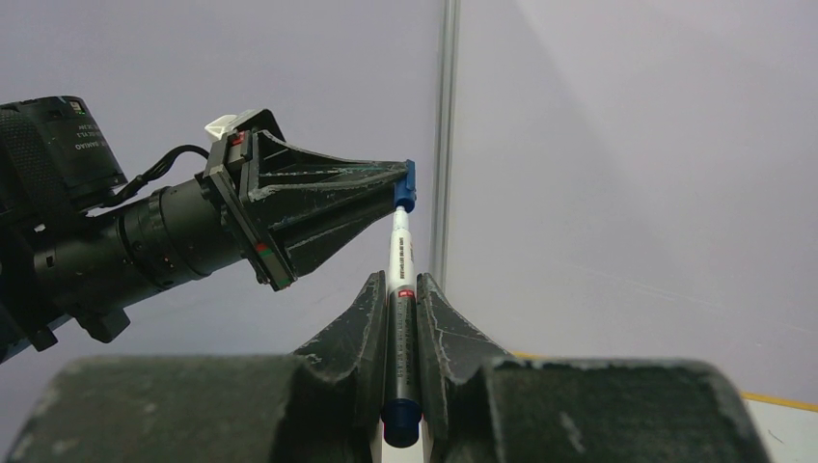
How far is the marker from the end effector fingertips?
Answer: Approximately 0.058 meters
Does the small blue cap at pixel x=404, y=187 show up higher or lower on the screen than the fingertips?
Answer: Higher
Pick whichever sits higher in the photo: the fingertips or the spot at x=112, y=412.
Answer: The fingertips
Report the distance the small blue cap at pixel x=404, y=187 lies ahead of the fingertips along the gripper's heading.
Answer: Approximately 0.077 meters
